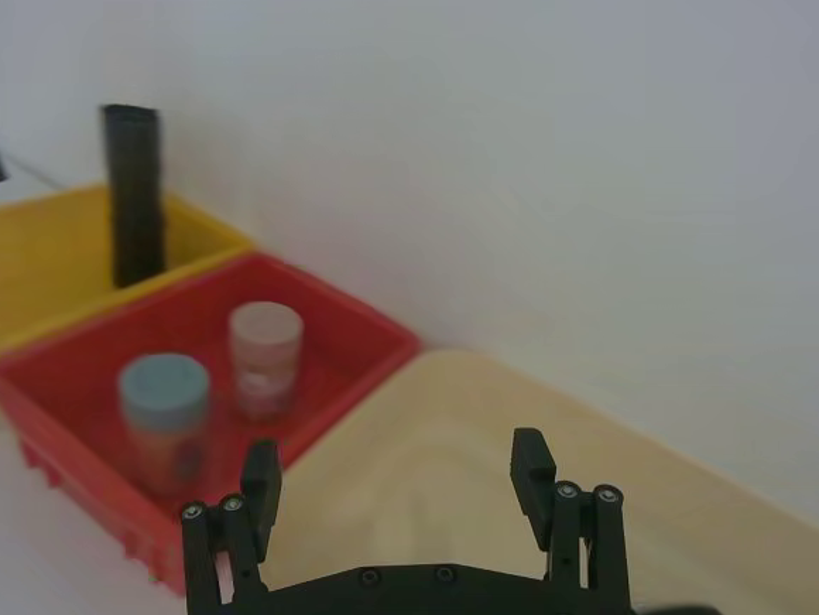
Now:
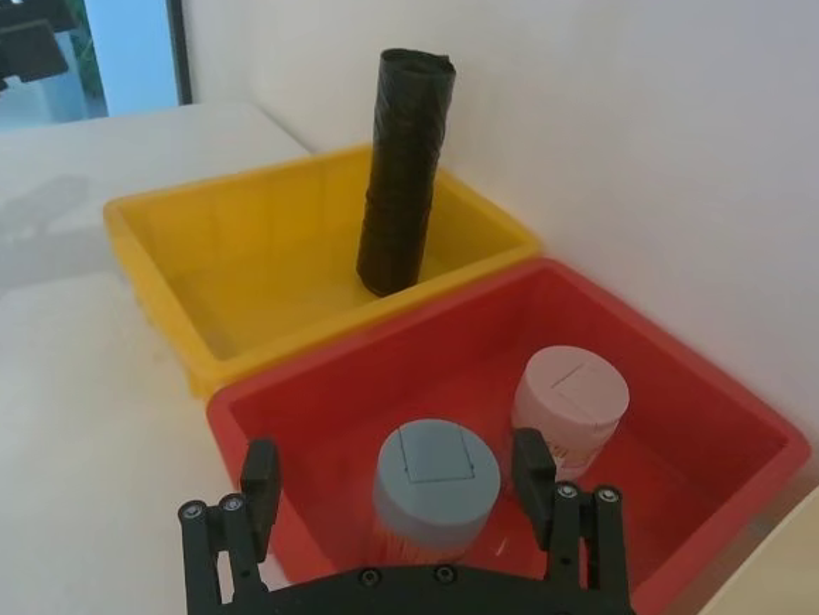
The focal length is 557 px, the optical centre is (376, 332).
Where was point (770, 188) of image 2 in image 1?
[367, 187]
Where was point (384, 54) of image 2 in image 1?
[104, 108]
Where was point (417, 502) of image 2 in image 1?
[151, 398]
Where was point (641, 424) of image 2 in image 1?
[334, 357]
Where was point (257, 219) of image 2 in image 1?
[12, 246]
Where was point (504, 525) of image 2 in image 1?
[239, 434]
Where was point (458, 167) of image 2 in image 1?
[186, 192]
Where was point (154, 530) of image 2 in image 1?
out of view
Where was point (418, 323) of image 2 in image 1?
[155, 301]
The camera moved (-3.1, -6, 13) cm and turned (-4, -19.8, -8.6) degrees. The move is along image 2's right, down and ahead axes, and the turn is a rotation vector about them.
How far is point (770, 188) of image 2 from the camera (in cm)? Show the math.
Same point in image 1: (367, 187)
Lens distortion: small
Without the rotation = (367, 187) rotated by (4, 19.8, 8.6) degrees = (595, 149)
Shift in x = 595 − 770 = -175 px
Pixels from centre = 595 − 376 = 219 px
Depth = (focal length × move right − pixels from centre × move ahead) ÷ shift = (557 × (-3.1) − 219 × 13) ÷ (-175) = (-1726.7 − 2847) ÷ (-175) = -4573.7 ÷ (-175) = 26.1 cm
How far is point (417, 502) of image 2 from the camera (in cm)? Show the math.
Same point in image 1: (151, 398)
Lens distortion: small
Without the rotation = (151, 398) rotated by (4, 19.8, 8.6) degrees = (351, 337)
Shift in y = 337 − 502 = -165 px
Pixels from centre = 337 − 332 = 5 px
Depth = (focal length × move down − pixels from centre × move ahead) ÷ shift = (557 × (-6) − 5 × 13) ÷ (-165) = (-3342 − 65) ÷ (-165) = -3407 ÷ (-165) = 20.6 cm
